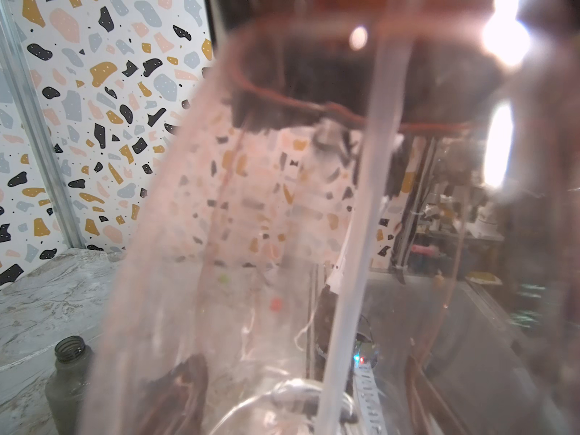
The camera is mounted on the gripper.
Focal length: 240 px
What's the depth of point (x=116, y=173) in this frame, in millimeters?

The depth is 761 mm.

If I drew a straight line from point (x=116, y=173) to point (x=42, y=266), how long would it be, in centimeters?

Approximately 28.7 cm.

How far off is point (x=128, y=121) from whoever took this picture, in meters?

0.713 m from the camera.

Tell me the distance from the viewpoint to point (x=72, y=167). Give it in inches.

Estimated at 29.8 in.

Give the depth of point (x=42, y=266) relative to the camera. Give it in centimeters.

Point (x=42, y=266) sits about 68.6 cm away.

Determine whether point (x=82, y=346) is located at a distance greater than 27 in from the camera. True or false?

false

